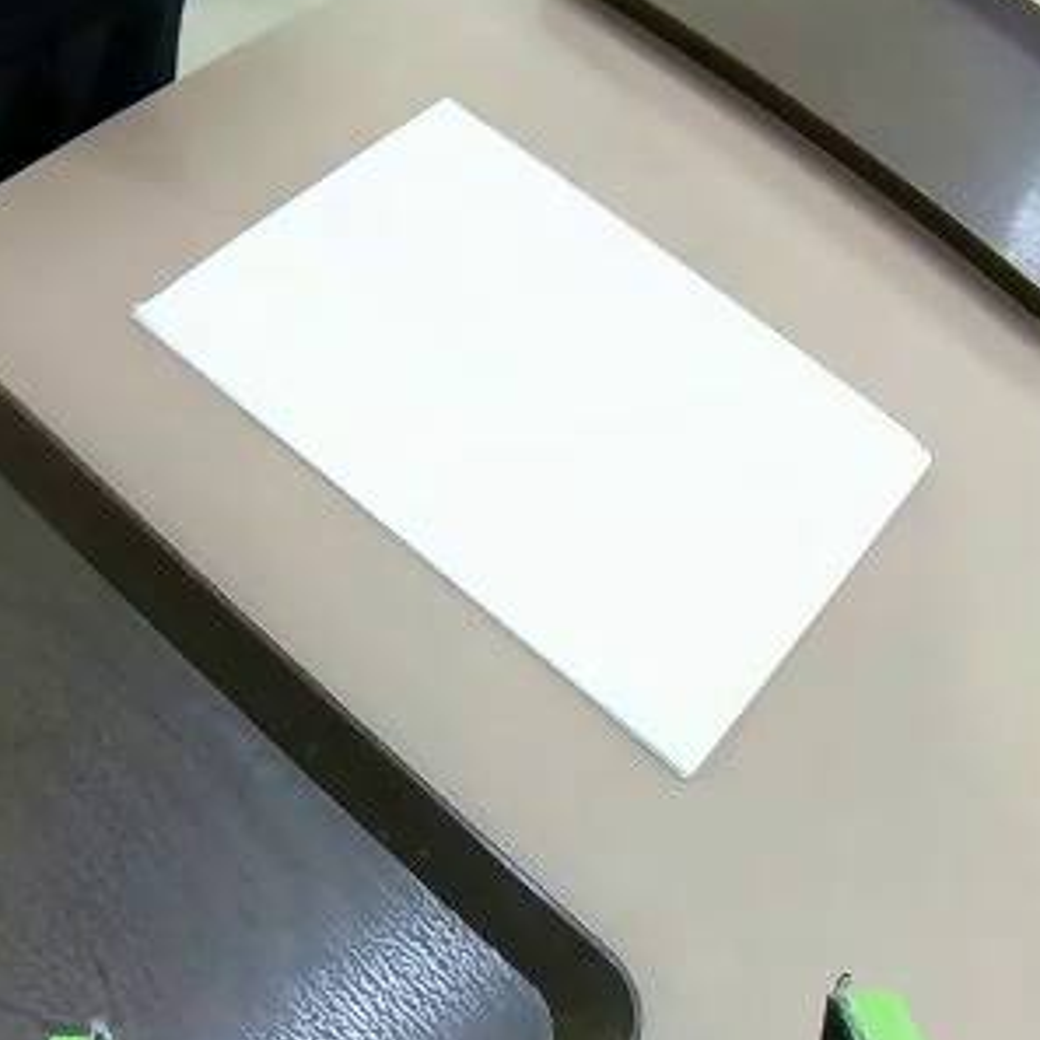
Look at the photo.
Hey, how wide's the sheet seen at (534, 425)? In millimeters, please. Return JSON.
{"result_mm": 295}
Depth of the sheet seen at (534, 425) from the viewer? In millimeters, please. Return JSON.
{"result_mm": 523}
